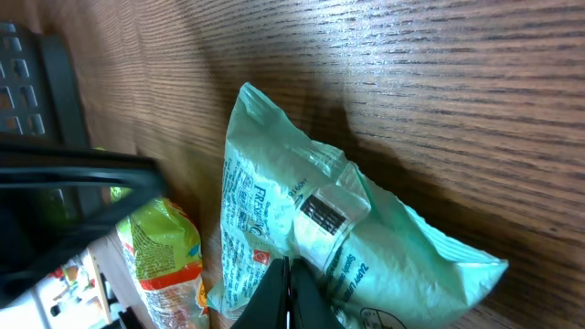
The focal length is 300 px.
After turning the printed photo 180 degrees, which side of the dark rectangle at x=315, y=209 is the pale teal plastic packet at x=405, y=279 on, left or right? left
If the image is given a quarter turn counterclockwise, would the dark rectangle end up above or below the pale teal plastic packet at x=405, y=279? below
